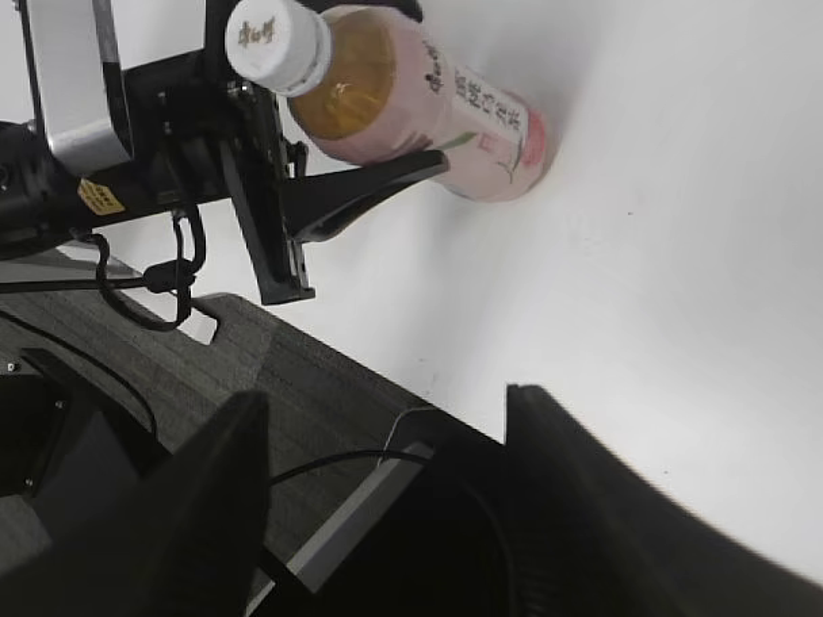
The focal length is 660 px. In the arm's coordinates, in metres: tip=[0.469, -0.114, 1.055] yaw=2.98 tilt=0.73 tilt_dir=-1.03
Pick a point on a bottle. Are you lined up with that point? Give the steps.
Bottle: at (424, 96)
Going straight down, the gripper lands at: (635, 390)
Offset right in the image ≈ -0.059 m
Offset up in the image ≈ 0.129 m
Image right, in the arm's axes = (cos(yaw), sin(yaw)) = (cos(2.98), sin(2.98)) = (-0.987, 0.161)
Image up, in the arm's axes = (-sin(yaw), cos(yaw)) = (-0.161, -0.987)
Move = offset right · image right + offset up · image up = -0.059 · (-0.987, 0.161) + 0.129 · (-0.161, -0.987) = (0.037, -0.137) m
New position = tip + move = (0.469, -0.114) + (0.037, -0.137) = (0.506, -0.251) m
Distance to move = √(0.037² + (-0.137)²) = 0.142 m
Lined up (within 0.02 m)? 0.142 ≥ 0.02, so no
